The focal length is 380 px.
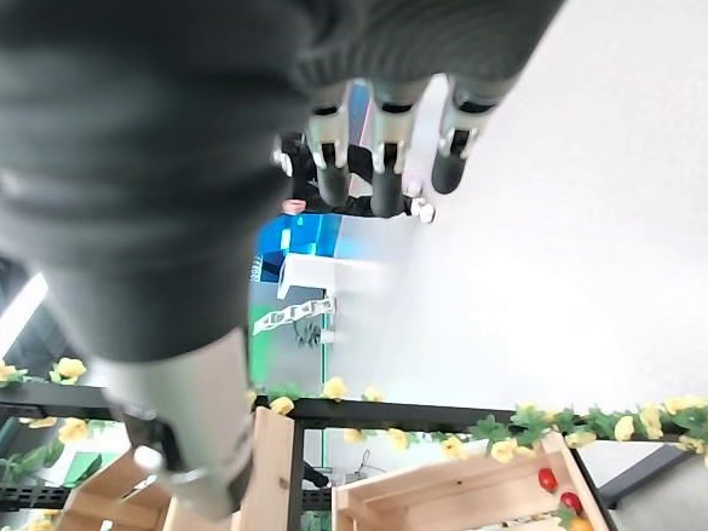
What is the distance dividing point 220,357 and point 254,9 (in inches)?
3.16

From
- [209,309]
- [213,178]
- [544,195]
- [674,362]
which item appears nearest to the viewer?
[213,178]

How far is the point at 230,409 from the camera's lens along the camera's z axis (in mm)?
114

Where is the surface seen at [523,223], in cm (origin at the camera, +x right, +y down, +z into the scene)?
(65.0, -15.9, 153.1)

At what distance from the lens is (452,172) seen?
171mm

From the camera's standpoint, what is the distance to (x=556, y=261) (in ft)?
4.37

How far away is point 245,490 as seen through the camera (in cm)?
14.0

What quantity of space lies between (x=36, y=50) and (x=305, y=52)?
1.55 inches

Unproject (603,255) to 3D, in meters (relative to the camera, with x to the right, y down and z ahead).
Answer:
(0.717, -0.025, 1.153)

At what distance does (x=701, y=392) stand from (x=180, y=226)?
1154mm

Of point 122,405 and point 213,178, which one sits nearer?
point 213,178

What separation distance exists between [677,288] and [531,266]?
515mm

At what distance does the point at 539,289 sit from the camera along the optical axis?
1.39m

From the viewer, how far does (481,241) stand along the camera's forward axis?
180.1cm

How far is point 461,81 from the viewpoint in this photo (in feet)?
0.34

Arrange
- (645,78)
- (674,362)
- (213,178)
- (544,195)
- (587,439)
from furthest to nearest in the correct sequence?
(544,195), (645,78), (674,362), (587,439), (213,178)

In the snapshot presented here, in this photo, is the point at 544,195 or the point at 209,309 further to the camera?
the point at 544,195

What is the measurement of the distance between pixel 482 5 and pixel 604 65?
151.0 cm

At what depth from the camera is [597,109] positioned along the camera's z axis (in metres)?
1.27

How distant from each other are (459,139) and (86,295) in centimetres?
13.2

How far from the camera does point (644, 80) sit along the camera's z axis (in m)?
1.12

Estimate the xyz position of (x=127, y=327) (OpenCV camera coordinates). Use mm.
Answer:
(-47, 13, 77)

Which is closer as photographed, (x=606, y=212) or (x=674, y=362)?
(x=674, y=362)
